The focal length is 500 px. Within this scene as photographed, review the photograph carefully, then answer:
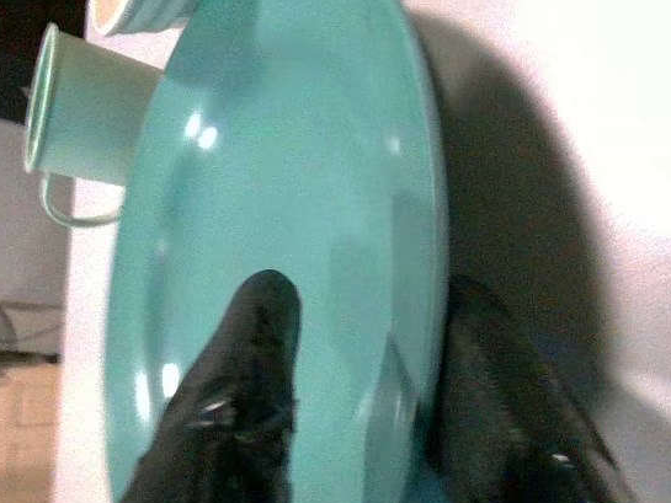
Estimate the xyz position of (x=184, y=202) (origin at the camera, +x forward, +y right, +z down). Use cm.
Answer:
(22.8, -7.0, -2.3)

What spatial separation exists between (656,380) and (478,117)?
0.222 feet

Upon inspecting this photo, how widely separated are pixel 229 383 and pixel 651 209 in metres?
0.08

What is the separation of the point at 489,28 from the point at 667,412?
0.295ft

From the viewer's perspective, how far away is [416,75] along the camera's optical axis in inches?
3.52

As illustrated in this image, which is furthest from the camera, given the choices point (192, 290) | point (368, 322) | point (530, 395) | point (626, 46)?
point (192, 290)

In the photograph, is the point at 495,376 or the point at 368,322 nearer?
the point at 495,376

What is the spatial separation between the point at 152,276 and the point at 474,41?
18.0 cm

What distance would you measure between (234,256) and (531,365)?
14.3cm

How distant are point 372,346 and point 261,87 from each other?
0.11m

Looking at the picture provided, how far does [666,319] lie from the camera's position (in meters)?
0.09

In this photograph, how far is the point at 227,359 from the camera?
7.2 cm

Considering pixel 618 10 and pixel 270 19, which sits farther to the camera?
pixel 270 19

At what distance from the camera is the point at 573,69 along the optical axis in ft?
0.34

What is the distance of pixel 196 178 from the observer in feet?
0.73

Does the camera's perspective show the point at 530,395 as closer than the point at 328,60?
Yes

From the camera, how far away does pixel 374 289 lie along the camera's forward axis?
0.13 meters

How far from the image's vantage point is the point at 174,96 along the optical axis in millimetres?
218

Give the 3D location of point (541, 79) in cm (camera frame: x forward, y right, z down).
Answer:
(10.8, 4.4, -3.7)

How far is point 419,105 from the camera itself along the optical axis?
0.09 m

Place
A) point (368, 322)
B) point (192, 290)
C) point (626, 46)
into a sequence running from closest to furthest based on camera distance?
1. point (626, 46)
2. point (368, 322)
3. point (192, 290)

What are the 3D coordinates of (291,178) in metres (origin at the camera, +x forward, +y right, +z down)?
(0.169, -0.015, -0.025)

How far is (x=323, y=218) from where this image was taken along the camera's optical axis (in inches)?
5.97
